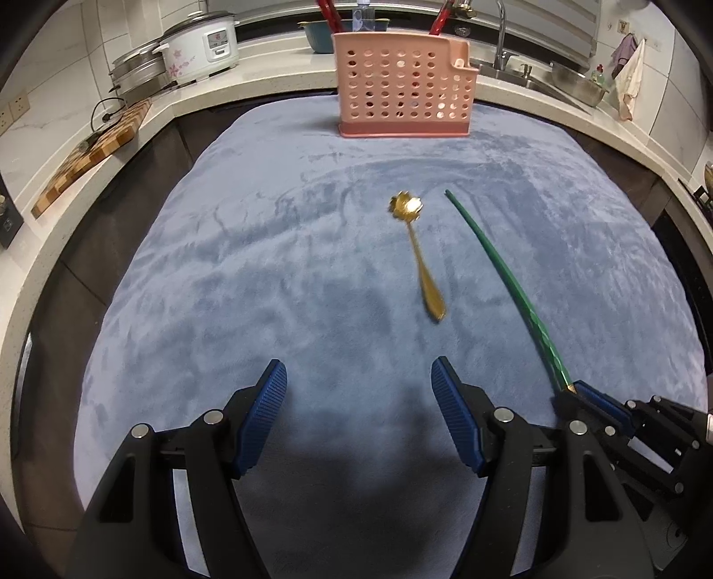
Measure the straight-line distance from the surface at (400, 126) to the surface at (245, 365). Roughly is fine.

The estimated distance from the surface at (245, 365) to the surface at (400, 126) is 32 cm.

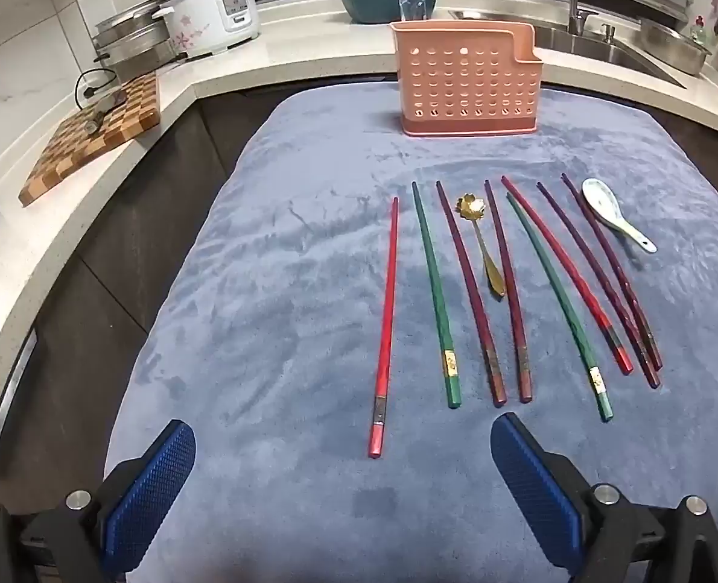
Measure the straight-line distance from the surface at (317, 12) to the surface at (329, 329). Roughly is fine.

The estimated distance from the surface at (329, 329) to the surface at (317, 12) is 114 cm.

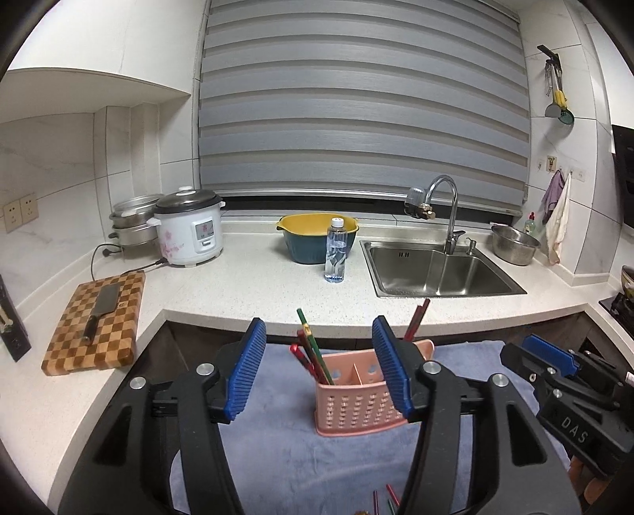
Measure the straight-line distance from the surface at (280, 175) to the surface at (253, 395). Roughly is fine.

The estimated distance from the surface at (253, 395) to the surface at (280, 175) is 86 cm.

